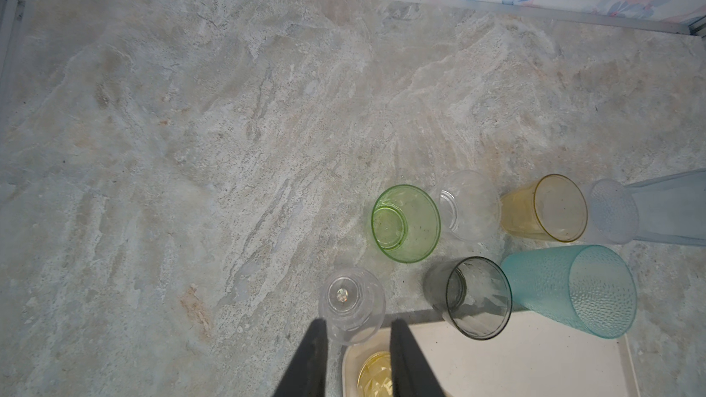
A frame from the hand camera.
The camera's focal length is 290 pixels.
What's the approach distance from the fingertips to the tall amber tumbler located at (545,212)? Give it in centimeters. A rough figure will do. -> 20
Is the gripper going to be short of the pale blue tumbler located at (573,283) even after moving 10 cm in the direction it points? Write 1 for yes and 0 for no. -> 1
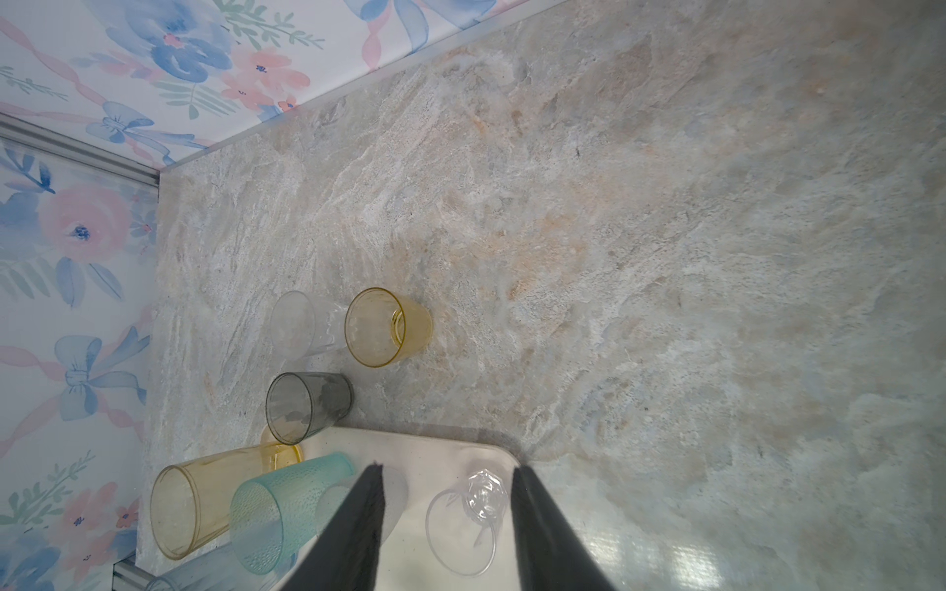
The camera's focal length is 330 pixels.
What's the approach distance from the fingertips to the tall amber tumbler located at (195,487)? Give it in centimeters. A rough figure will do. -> 15
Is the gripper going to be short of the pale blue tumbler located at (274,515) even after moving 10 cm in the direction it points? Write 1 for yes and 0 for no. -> 1
